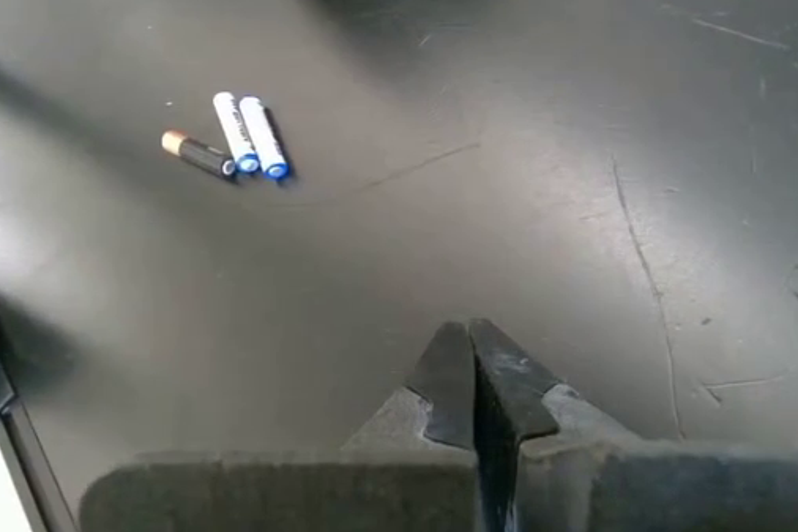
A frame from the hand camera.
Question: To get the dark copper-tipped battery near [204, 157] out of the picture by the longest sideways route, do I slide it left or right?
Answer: right

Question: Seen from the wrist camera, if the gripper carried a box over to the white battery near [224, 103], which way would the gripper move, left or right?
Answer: left

